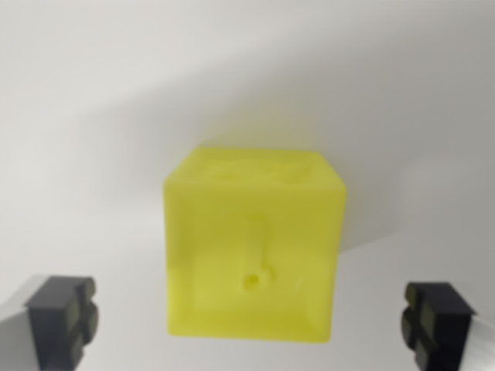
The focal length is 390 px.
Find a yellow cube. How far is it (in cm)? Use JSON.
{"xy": [253, 216], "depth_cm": 11.7}
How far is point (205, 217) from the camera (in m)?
0.117
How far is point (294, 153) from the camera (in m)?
0.160
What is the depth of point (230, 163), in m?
0.142
